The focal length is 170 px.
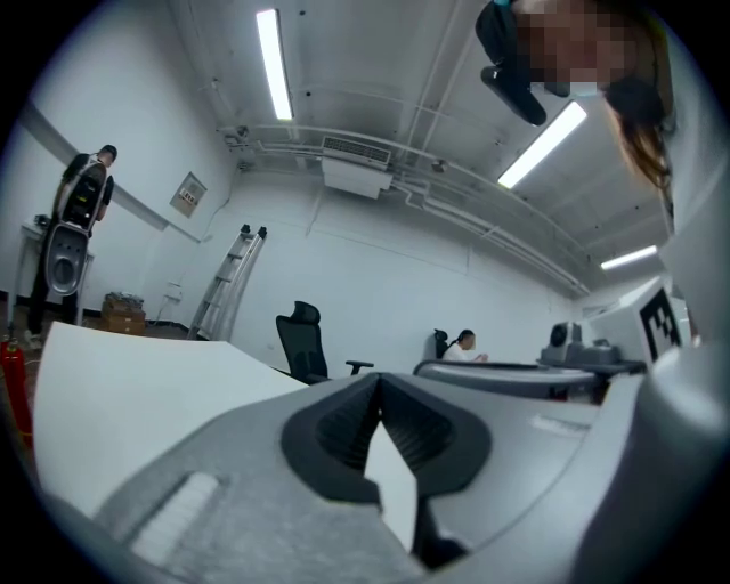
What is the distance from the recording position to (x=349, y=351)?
198.0cm

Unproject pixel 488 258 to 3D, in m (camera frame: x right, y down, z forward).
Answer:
(1.921, -0.492, 2.513)

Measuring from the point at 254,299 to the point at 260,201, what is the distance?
1.537 m

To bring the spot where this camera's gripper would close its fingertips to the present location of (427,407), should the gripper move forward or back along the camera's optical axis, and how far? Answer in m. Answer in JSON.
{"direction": "back", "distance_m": 0.035}

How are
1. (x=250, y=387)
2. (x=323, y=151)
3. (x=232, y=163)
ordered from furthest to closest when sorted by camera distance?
(x=232, y=163) > (x=323, y=151) > (x=250, y=387)

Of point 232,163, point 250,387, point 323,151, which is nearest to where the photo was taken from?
point 250,387

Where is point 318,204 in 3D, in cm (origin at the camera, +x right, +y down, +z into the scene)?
(-80.1, -123.5, 233.0)

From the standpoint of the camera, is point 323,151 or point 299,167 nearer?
point 323,151

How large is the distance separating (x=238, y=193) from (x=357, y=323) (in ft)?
9.336

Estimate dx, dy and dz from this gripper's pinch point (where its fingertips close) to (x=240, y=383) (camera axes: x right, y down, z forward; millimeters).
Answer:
(-347, 192, 230)

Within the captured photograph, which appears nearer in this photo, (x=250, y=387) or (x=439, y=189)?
(x=250, y=387)

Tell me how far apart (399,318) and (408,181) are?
1.773m

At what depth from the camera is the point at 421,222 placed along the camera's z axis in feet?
8.081

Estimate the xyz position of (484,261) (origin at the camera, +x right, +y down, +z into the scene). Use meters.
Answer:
(1.805, -0.426, 2.487)

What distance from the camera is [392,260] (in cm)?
228.8

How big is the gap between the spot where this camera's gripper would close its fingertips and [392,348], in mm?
2070

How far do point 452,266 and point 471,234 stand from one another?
0.757 m

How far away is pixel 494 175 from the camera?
1.918 meters

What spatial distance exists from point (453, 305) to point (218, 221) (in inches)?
148.90

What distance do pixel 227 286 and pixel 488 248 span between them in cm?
398.9

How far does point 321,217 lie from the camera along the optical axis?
7.534 ft

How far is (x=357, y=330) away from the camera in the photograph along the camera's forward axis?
6.714 feet

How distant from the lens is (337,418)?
7.7cm

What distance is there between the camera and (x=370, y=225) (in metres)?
2.357

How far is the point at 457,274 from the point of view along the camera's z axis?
7.784 feet

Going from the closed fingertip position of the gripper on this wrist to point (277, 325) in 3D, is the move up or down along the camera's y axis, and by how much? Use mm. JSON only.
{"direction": "down", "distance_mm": 194}

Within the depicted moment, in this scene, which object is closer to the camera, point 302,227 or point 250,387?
point 250,387
